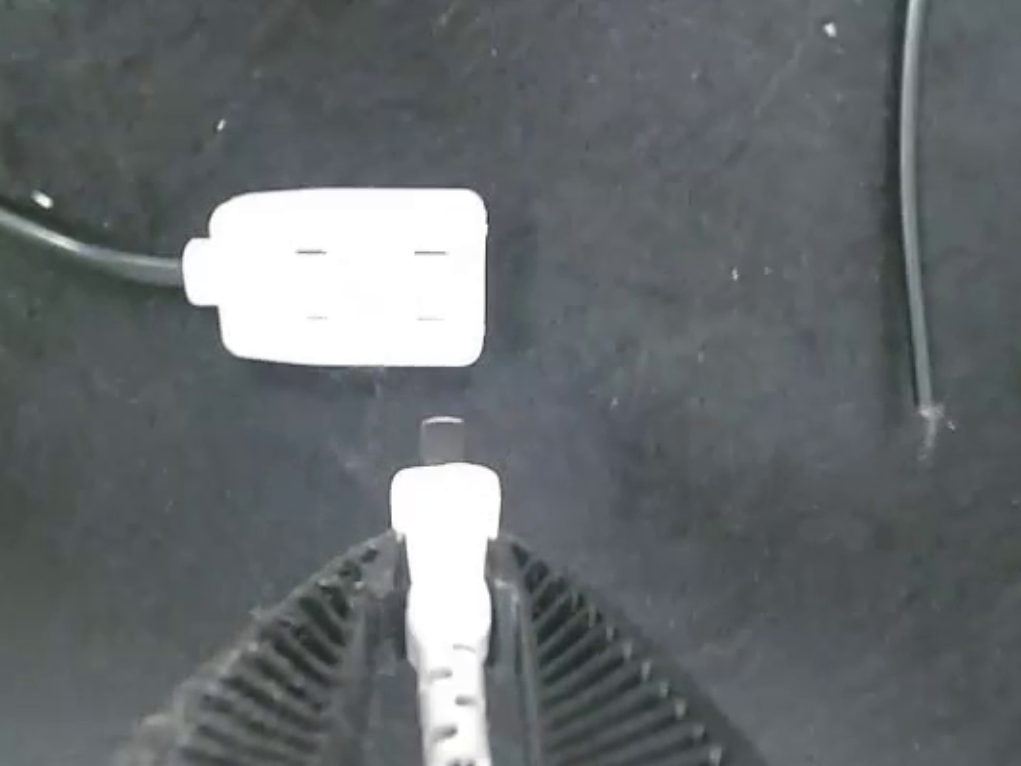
farther from camera: the white two-prong plug or the white outlet socket?
white outlet socket
How long is the white outlet socket, as best you can tell? I need it in mm.
58
What's the minimum gripper opening that fits around the white outlet socket? I need it in mm.
33
